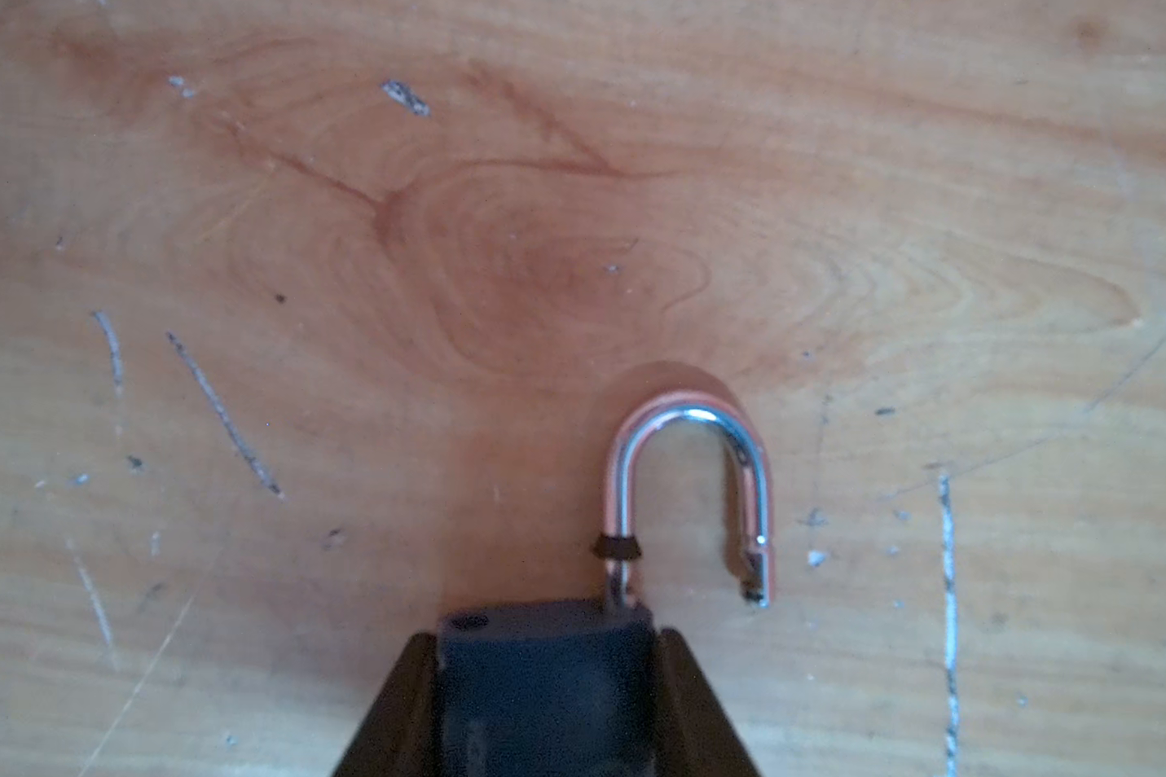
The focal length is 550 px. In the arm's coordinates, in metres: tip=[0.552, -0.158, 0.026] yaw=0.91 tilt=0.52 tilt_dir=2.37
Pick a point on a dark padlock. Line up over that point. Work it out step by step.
Dark padlock: pixel (548, 731)
Spot straight below the gripper: (534, 665)
Error right in the picture ~ 0.002 m
Error up in the picture ~ -0.009 m
Picture right, in the arm's axes = (cos(yaw), sin(yaw)) = (cos(0.91), sin(0.91)) = (0.614, 0.790)
Picture up, in the arm's axes = (-sin(yaw), cos(yaw)) = (-0.790, 0.614)
Move = error right * picture right + error up * picture up = 0.002 * (0.614, 0.790) + (-0.009) * (-0.790, 0.614) = (0.008, -0.004) m
New position = tip + move = (0.552, -0.158) + (0.008, -0.004) = (0.560, -0.162) m
Distance to move = sqrt(0.008**2 + (-0.004)**2) = 0.009 m
Already lined up (within 0.02 m)? 0.009 < 0.02, so yes
